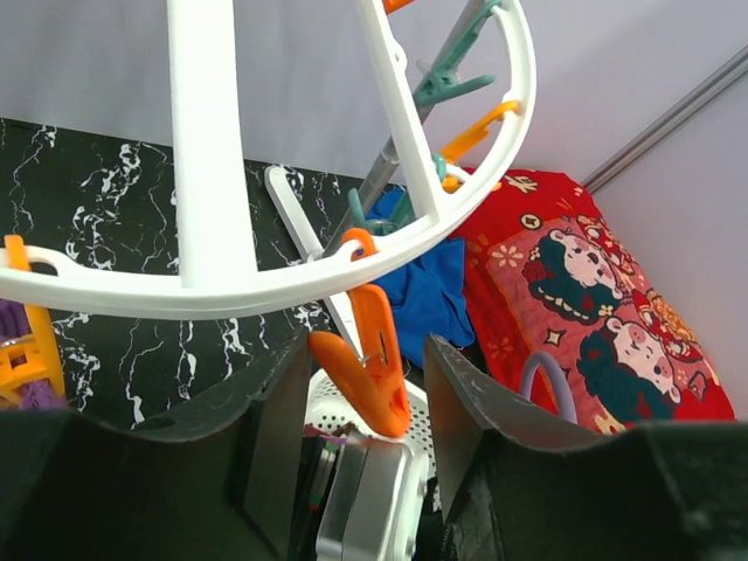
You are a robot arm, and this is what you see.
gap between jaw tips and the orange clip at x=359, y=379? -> 1.2 cm.
